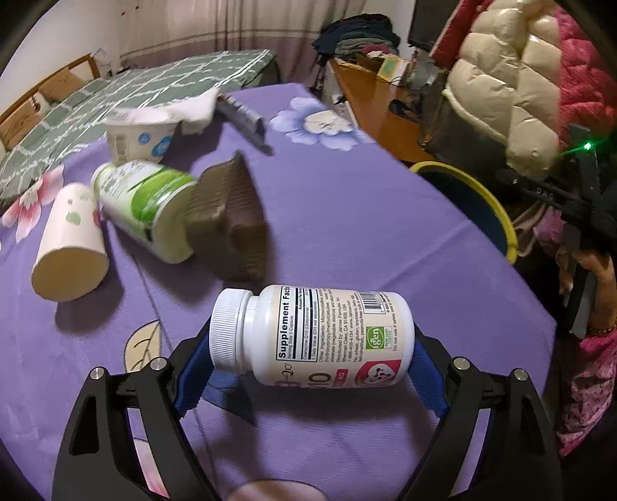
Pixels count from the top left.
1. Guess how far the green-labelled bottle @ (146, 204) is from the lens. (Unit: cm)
11.3
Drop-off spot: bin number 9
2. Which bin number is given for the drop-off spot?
The drop-off spot is bin number 9.
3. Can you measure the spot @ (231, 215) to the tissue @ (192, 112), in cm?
19.9
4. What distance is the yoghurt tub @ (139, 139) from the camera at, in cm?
16.2
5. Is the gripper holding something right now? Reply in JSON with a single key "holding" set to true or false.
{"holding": true}
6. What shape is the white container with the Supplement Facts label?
It is a cylinder with a round, ridged cap at one end.
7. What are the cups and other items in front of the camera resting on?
They are resting on a table covered with a purple cloth that has a flower pattern.
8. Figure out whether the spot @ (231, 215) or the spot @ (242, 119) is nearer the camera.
spot @ (231, 215)
